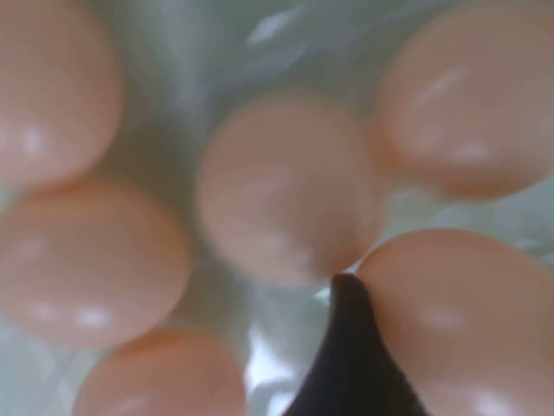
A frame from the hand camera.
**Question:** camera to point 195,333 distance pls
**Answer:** 15.2 centimeters

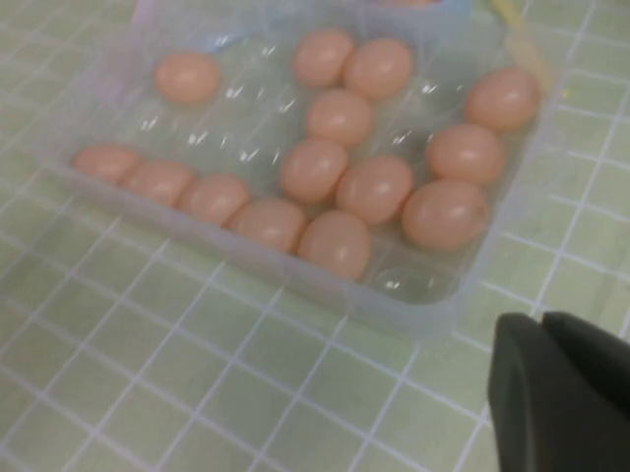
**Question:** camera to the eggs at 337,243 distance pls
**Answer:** 34.9 centimeters

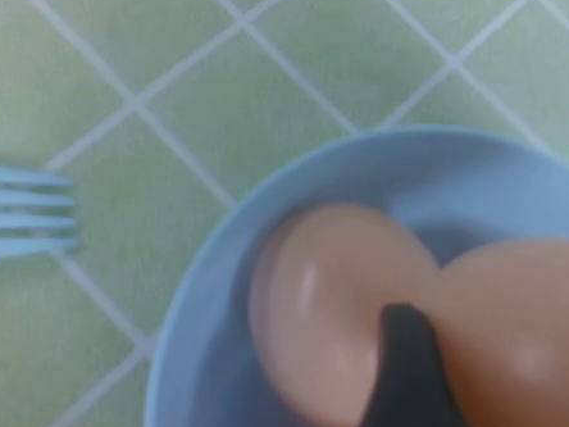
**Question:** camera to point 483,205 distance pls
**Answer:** 19.4 centimeters

